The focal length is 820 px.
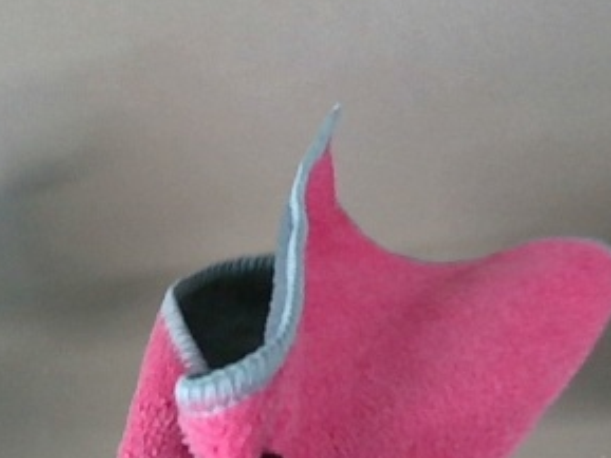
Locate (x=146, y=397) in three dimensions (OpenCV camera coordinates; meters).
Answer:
(-0.034, 0.036, 0.174)

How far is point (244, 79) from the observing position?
1.622 ft

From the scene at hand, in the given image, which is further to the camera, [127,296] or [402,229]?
[127,296]

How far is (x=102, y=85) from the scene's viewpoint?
0.533 metres

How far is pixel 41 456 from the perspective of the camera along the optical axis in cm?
62.6

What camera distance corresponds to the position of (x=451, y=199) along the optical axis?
0.464m

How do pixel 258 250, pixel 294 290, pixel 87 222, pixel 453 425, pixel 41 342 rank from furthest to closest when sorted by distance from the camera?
pixel 41 342 → pixel 87 222 → pixel 258 250 → pixel 453 425 → pixel 294 290

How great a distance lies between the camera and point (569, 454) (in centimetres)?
47.2

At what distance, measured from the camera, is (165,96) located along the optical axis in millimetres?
517

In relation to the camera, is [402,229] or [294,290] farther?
[402,229]

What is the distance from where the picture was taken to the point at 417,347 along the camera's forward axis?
21.6 cm

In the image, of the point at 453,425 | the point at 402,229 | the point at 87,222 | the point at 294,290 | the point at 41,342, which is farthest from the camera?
the point at 41,342

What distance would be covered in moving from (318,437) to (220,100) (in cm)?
35.0

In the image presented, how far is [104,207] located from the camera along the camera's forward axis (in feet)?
1.816

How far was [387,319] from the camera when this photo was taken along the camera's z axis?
221 mm

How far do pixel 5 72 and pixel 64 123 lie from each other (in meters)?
0.059

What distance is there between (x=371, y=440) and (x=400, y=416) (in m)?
0.012

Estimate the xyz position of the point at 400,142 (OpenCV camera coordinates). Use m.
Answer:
(0.054, -0.050, 0.468)

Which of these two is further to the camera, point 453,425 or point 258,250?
point 258,250

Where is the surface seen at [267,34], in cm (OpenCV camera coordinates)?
(-2.3, -11.5, 48.3)

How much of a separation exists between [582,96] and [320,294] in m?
0.266

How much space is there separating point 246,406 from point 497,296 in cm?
11.6

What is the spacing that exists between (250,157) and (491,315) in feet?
0.964
